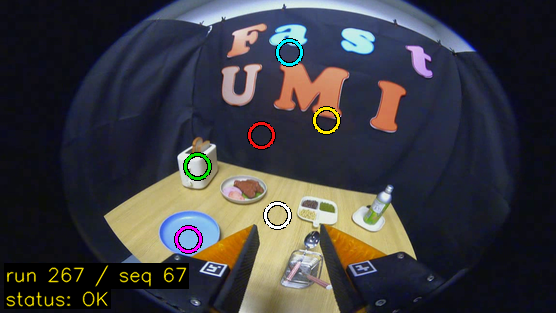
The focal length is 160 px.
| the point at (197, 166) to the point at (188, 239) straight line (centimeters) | 34.3 |
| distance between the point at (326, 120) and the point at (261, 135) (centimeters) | 37.2 |
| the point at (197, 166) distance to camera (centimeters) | 59.7 |
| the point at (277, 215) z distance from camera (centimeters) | 54.2 |
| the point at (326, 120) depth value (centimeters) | 72.9 |
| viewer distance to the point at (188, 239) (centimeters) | 35.4 |
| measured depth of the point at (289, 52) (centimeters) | 64.9 |
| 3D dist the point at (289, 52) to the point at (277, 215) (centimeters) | 87.3 |
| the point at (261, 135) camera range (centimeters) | 89.4 |
